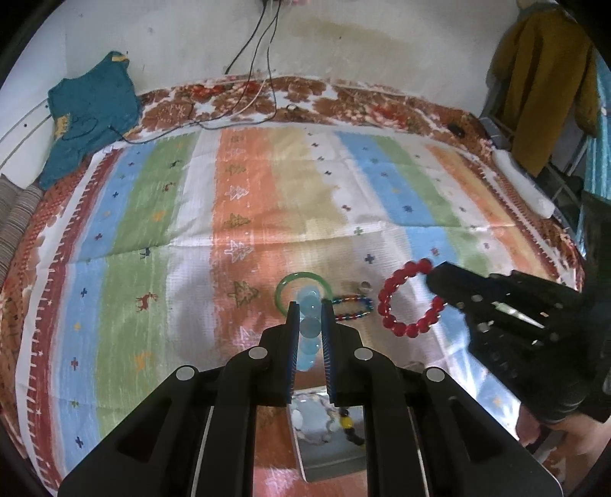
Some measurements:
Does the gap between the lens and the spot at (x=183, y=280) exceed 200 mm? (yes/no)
yes
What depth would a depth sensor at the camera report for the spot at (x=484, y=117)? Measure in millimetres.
about 898 mm
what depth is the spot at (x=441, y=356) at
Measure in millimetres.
about 261 mm
